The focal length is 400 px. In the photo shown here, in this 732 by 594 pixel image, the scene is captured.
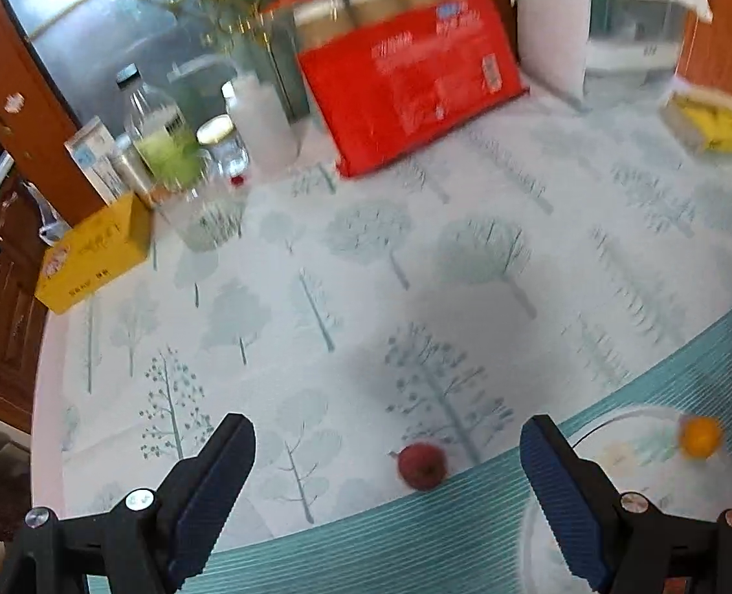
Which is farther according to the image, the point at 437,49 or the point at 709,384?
the point at 437,49

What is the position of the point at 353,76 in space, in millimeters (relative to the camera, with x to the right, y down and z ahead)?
(-14, -220, 353)

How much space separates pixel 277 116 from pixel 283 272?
0.201m

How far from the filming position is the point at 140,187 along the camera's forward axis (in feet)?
1.506

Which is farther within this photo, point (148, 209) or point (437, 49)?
point (148, 209)

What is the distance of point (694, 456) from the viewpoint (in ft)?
0.653

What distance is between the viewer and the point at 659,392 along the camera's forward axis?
0.243 meters

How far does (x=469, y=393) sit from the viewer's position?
281mm

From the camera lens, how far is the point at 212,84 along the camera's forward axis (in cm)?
42.1

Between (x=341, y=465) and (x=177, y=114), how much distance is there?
43.2cm

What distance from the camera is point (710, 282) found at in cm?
28.0

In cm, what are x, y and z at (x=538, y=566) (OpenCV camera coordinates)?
(11.3, 17.8, 20.1)

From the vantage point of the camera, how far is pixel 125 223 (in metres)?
0.418

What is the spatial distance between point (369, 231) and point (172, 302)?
22.2 cm

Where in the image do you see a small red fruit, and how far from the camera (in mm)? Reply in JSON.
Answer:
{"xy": [422, 464], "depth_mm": 233}

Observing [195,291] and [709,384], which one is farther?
[195,291]

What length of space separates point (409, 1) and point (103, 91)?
42.1cm

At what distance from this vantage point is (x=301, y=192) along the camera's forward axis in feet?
1.453
